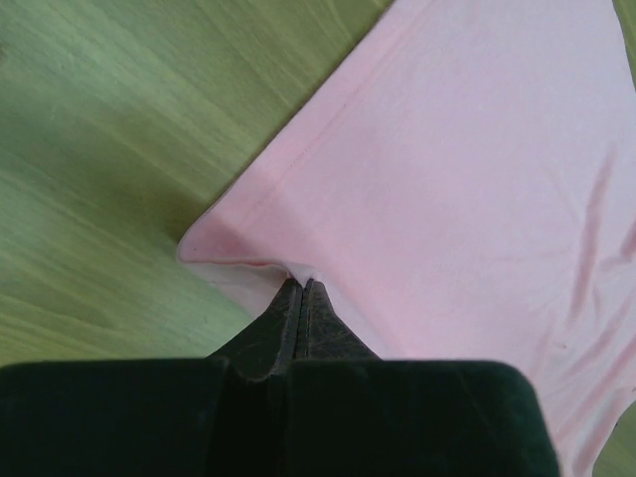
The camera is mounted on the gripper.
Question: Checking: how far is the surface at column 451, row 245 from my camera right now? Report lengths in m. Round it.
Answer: 0.29 m.

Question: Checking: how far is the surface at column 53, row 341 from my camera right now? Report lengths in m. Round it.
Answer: 0.19 m.

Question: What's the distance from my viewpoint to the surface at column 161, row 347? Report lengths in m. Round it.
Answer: 0.22 m.

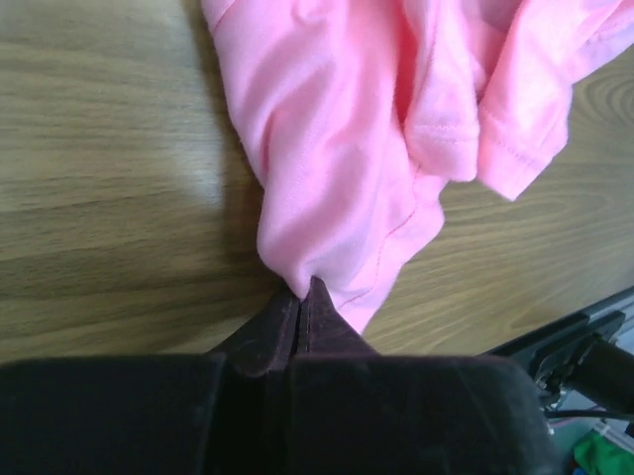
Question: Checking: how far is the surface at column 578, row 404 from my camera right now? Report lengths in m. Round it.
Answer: 0.45 m.

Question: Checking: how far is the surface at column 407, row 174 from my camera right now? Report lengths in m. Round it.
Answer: 0.15 m.

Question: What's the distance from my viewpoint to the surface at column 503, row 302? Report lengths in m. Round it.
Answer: 0.27 m.

